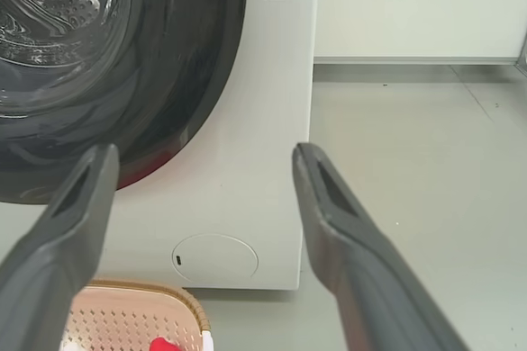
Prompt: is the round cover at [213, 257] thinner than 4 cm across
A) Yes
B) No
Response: B) No

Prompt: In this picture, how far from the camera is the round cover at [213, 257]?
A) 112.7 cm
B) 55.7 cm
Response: B) 55.7 cm

